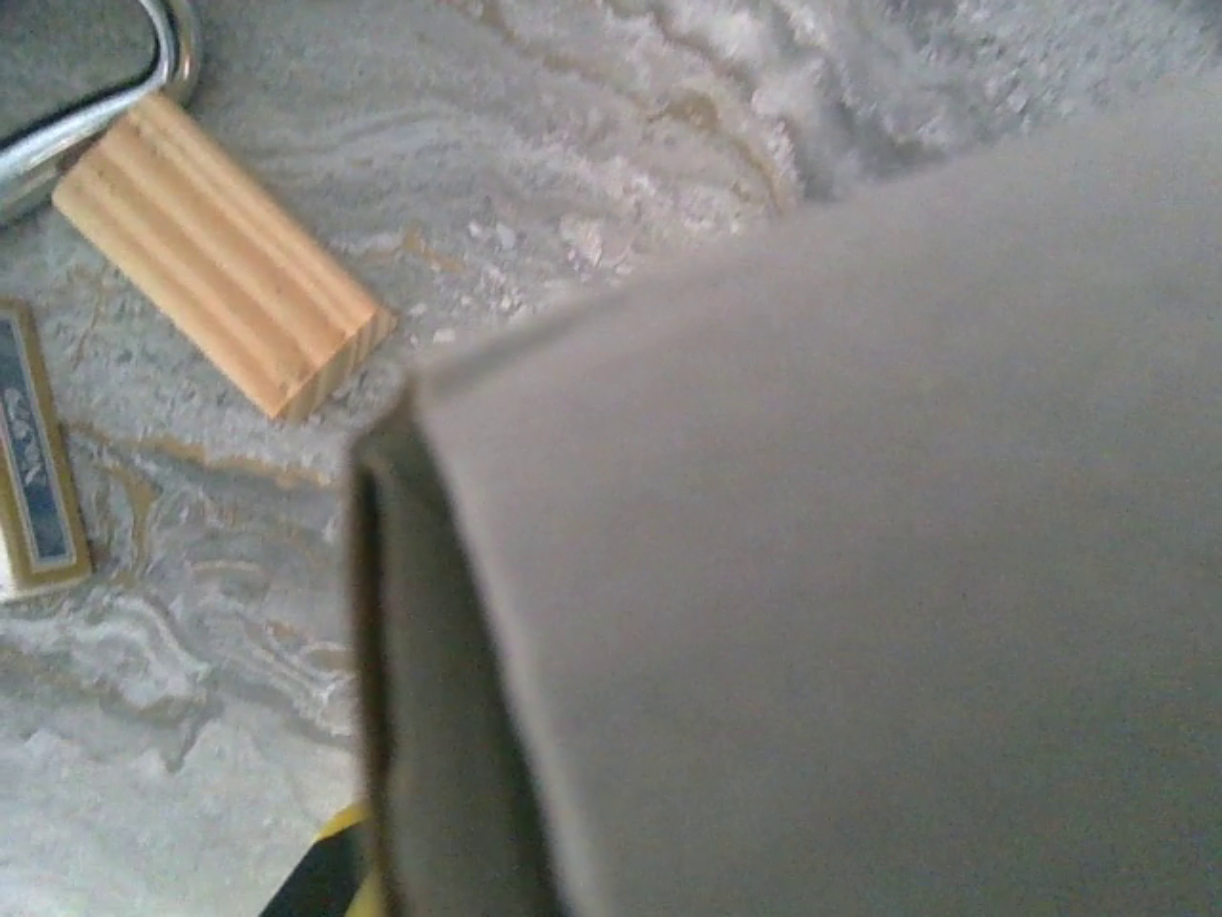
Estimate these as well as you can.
Input: Jaw opening for the ribbed wooden block seen at (x=220, y=256) in millimeters?
Output: 30
Input: Okay, and how long is the ribbed wooden block seen at (x=220, y=256) in millimeters?
Output: 61
